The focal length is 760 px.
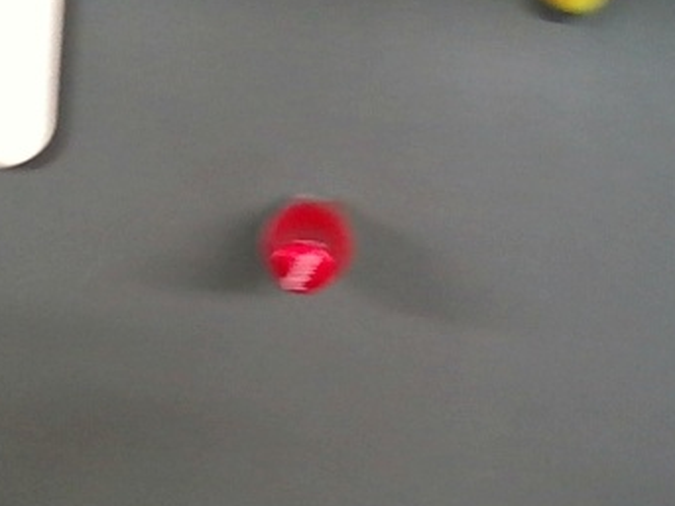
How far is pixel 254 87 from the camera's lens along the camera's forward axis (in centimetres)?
54.2

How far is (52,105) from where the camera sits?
536mm

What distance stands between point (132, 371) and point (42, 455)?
4.11 inches

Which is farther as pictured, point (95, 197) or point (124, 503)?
point (124, 503)

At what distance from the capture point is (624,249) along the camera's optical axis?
571 millimetres

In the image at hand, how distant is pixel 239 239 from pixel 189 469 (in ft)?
0.620

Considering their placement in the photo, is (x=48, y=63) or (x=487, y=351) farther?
(x=487, y=351)

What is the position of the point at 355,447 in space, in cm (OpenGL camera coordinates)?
(1.3, -15.3, -58.9)

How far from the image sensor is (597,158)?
560mm

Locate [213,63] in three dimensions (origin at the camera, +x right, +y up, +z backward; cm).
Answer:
(-8.8, 13.2, -53.8)

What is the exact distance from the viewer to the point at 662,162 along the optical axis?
22.13 inches

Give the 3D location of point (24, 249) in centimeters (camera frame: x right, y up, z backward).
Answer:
(-23.3, 0.3, -55.4)

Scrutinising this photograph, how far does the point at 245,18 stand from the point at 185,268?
0.183 meters

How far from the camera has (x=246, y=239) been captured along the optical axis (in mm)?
559

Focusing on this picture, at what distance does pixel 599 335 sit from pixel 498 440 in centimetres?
11.1

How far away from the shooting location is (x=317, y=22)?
0.537 meters

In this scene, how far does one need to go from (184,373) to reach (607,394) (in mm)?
327

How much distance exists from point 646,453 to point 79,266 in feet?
1.516

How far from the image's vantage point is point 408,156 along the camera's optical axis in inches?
21.82

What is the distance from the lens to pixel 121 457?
0.583 m

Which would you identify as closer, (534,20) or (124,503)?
(534,20)
